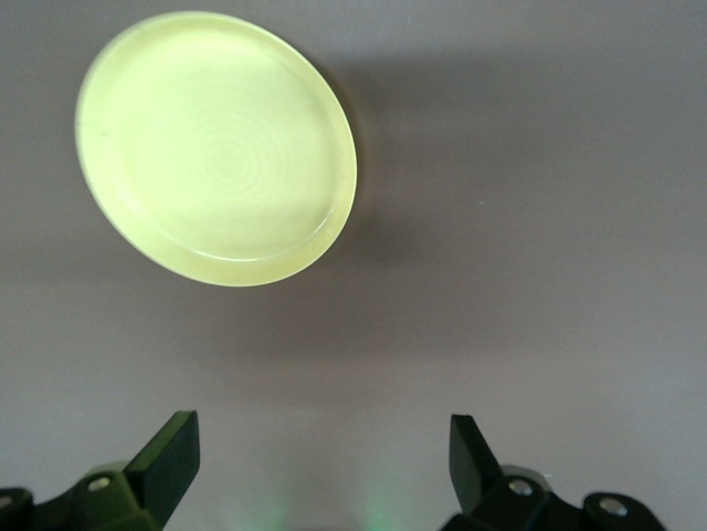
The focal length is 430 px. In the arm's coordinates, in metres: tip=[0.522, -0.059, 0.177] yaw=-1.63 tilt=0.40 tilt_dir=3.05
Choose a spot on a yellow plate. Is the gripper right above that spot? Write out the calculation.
Yellow plate: at (214, 143)
Spot straight below the gripper: (341, 230)
Offset right in the image ≈ -0.088 m
Offset up in the image ≈ 0.063 m
Image right, in the arm's axes = (cos(yaw), sin(yaw)) = (cos(-1.63), sin(-1.63)) = (-0.059, -0.998)
Image up, in the arm's axes = (-sin(yaw), cos(yaw)) = (0.998, -0.059)
Move = offset right * image right + offset up * image up = -0.088 * (-0.059, -0.998) + 0.063 * (0.998, -0.059) = (0.068, 0.084) m
Target = tip + move = (0.522, -0.059) + (0.068, 0.084) = (0.590, 0.025) m
Distance to move = sqrt(0.068^2 + 0.084^2) = 0.108 m
Lined up (within 0.02 m)? 0.108 >= 0.02, so no
